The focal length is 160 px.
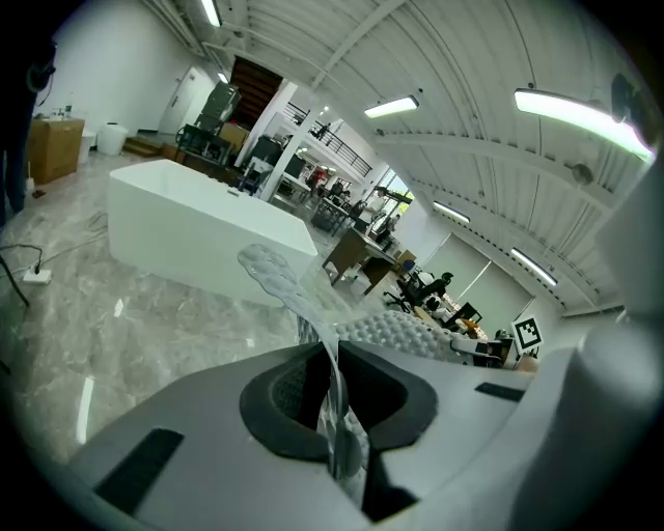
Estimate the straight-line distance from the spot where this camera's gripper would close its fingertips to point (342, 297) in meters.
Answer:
1.96

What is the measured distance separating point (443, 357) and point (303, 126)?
157.62 inches

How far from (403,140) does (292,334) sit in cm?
362.7

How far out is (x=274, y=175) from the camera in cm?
303.8

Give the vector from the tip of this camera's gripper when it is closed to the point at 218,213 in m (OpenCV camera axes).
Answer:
(-0.643, -0.339, 0.624)

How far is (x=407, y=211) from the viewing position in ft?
18.46

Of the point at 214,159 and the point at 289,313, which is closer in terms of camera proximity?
the point at 289,313

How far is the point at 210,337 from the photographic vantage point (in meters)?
0.71

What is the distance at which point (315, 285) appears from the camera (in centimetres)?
186.9

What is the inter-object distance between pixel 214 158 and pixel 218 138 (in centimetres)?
46.4

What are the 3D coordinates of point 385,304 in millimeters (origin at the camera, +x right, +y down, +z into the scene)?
(954, 731, 2731)

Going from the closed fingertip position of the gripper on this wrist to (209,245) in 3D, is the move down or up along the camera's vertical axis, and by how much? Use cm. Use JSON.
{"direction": "up", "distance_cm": 16.3}

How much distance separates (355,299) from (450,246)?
4.67 meters

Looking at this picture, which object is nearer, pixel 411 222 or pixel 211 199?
pixel 211 199

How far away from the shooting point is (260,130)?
2.74m

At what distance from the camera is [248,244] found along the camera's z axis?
84.3 cm

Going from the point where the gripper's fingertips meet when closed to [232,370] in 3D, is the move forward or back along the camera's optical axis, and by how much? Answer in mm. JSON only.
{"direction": "back", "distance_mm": 49}

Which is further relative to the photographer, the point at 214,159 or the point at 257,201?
the point at 214,159

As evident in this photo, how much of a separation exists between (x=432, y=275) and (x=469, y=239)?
6.614ft

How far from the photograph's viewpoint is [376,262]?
98.94 inches

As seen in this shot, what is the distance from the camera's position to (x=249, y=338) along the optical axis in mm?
872

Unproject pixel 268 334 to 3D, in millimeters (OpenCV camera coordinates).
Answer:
(-447, 484, 983)

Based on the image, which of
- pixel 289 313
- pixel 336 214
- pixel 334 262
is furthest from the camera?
pixel 336 214

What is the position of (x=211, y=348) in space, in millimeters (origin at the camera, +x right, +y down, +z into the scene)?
(-665, 463, 667)

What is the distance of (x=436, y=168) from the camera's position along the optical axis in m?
2.79

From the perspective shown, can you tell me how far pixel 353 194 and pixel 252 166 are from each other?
13.244ft

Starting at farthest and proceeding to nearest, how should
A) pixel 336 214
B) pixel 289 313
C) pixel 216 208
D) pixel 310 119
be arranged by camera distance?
pixel 336 214
pixel 310 119
pixel 289 313
pixel 216 208
